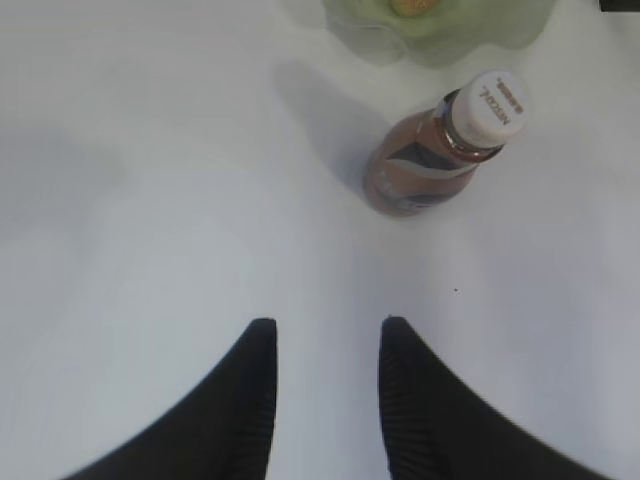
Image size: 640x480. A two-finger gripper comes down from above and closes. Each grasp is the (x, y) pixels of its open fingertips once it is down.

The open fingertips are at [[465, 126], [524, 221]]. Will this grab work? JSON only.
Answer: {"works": false, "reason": "finger_hits_object"}

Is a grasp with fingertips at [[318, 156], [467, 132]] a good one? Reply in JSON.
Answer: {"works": false, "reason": "finger_hits_object"}

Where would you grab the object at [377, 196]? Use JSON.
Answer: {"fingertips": [[423, 86], [500, 181]]}

